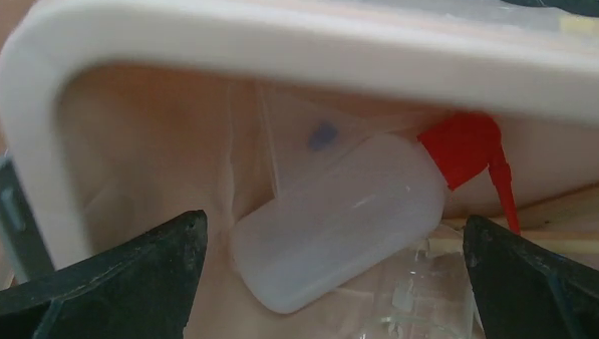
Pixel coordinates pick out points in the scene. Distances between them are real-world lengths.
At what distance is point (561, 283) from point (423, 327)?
0.18m

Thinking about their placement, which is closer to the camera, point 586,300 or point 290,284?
point 586,300

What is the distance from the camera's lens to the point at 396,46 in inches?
3.86

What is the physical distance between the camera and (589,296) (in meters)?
0.07

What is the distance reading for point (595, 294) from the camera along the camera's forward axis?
0.07 m

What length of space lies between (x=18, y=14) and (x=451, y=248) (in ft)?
0.77

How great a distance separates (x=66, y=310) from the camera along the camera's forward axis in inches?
3.09

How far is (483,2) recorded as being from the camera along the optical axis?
0.34m

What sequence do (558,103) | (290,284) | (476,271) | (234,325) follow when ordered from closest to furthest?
(558,103) → (476,271) → (290,284) → (234,325)

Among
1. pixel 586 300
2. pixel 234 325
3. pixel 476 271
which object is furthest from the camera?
pixel 234 325

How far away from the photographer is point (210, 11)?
0.324 feet

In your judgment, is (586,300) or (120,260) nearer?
(586,300)

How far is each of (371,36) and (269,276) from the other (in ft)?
0.49

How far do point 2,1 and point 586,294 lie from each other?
204 mm

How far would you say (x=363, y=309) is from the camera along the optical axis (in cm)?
25.6

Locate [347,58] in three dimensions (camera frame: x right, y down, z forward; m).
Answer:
(0.011, -0.025, 0.098)

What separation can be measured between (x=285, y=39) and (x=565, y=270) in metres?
0.08

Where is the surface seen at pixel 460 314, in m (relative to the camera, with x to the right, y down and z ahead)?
(0.096, 0.087, 0.251)

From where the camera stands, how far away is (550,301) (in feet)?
0.28

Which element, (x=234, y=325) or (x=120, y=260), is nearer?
(x=120, y=260)

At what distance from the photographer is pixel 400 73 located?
98 mm

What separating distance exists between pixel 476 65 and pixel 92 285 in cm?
9.5

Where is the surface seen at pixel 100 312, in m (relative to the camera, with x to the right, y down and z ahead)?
(-0.039, 0.028, 0.089)
